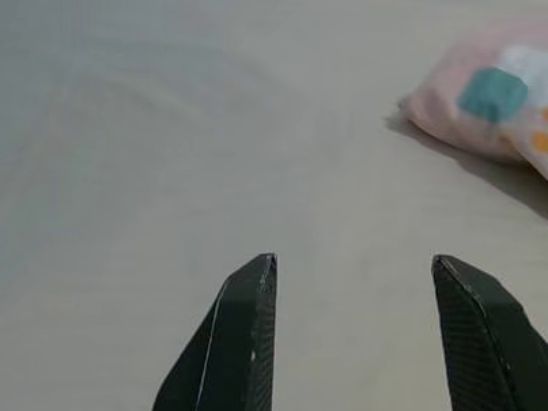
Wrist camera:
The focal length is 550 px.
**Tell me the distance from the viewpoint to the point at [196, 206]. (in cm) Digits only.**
43.1

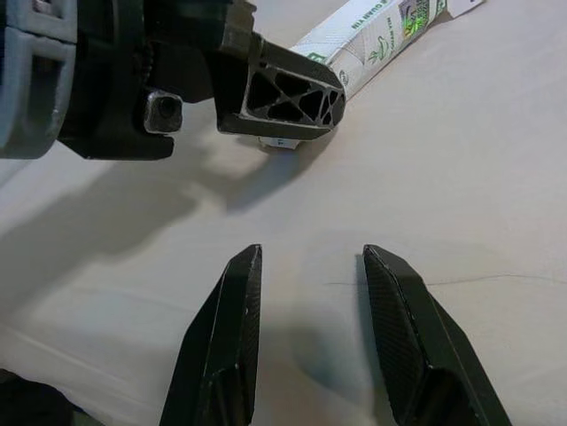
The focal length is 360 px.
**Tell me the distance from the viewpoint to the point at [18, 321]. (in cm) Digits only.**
16.8

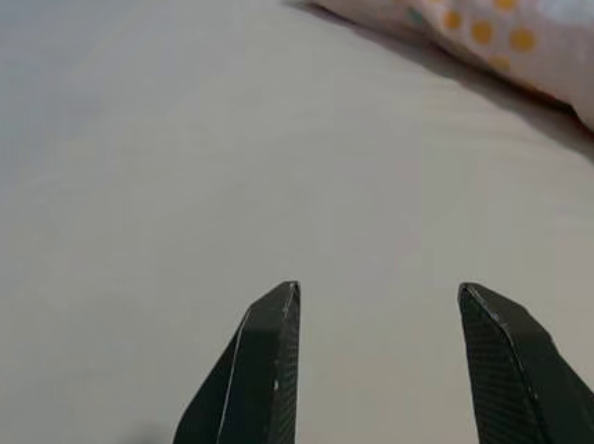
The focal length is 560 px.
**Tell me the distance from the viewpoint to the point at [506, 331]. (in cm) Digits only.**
8.6

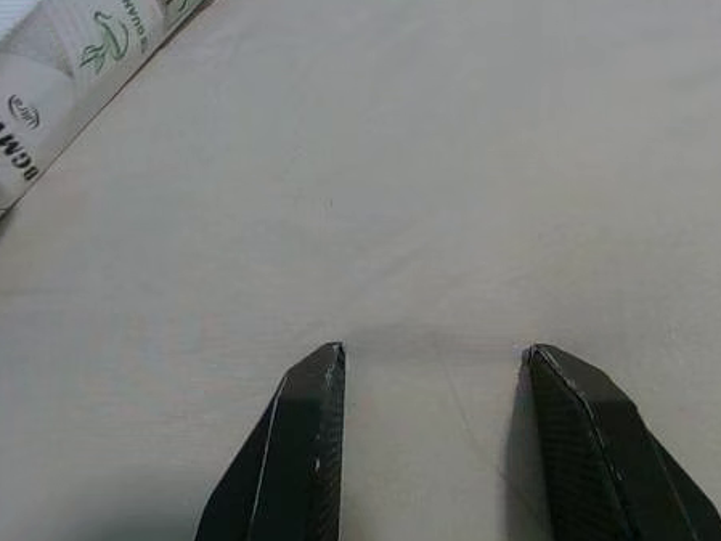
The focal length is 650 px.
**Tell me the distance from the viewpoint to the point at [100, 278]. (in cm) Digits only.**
13.3

